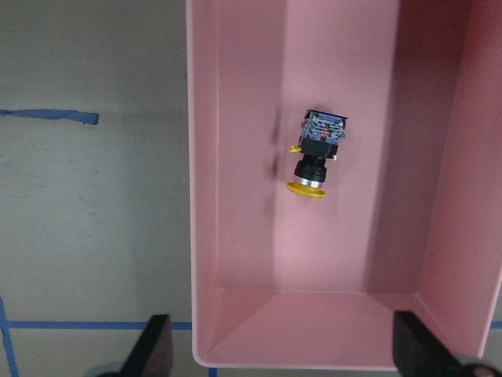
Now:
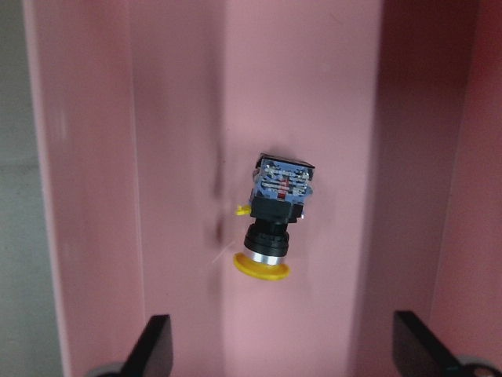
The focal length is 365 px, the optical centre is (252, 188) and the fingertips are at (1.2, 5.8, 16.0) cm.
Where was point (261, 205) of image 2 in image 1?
[308, 144]
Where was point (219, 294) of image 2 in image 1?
[272, 213]
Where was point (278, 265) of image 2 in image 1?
[318, 189]
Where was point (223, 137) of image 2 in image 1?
[280, 98]
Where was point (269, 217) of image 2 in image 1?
[313, 153]
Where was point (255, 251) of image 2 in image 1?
[303, 177]
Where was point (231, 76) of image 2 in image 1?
[288, 54]
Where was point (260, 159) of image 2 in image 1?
[309, 112]
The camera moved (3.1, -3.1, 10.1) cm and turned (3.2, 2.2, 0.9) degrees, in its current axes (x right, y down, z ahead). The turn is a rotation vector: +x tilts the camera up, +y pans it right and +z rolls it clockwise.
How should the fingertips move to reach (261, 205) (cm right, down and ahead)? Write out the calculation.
Match in image 1: (308, 144)
Lens distortion: small
With the camera's turn undone = (308, 144) rotated by (-3.2, -2.2, -0.9) degrees = (293, 164)
Parallax in y = 164 - 205 = -41 px
Pixels from centre = 164 - 188 = -24 px
Depth = (focal length × move down - pixels from centre × move ahead) / parallax = (365 × (-3.1) - (-24) × 10.1) / (-41) = (-1131.5 - (-242.4)) / (-41) = -889.1 / (-41) = 21.7 cm
Right of the camera = (x - centre x) × depth / focal length = (261 - 252) × 21.7 / 365 = 0.5 cm
Down from the camera = (y - centre y) × depth / focal length = (205 - 188) × 21.7 / 365 = 1.0 cm
From the fingertips = (right, down, depth) - fingertips = (0.5, 1.0, 21.7) - (1.2, 5.8, 16.0) = (-0.7, -4.8, 5.7) cm
Would closing now pinch that exact spot? no
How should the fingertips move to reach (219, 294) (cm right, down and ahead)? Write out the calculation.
Match in image 1: (272, 213)
Lens distortion: small
With the camera's turn undone = (272, 213) rotated by (-3.2, -2.2, -0.9) degrees = (259, 233)
Parallax in y = 233 - 294 = -61 px
Pixels from centre = 233 - 188 = 45 px
Depth = (focal length × move down - pixels from centre × move ahead) / parallax = (365 × (-3.1) - 45 × 10.1) / (-61) = (-1131.5 - 454.5) / (-61) = -1586 / (-61) = 26.0 cm
Right of the camera = (x - centre x) × depth / focal length = (219 - 252) × 26.0 / 365 = -2.4 cm
Down from the camera = (y - centre y) × depth / focal length = (294 - 188) × 26.0 / 365 = 7.6 cm
From the fingertips = (right, down, depth) - fingertips = (-2.4, 7.6, 26.0) - (1.2, 5.8, 16.0) = (-3.6, 1.8, 10.0) cm
Would closing now pinch that exact spot? no
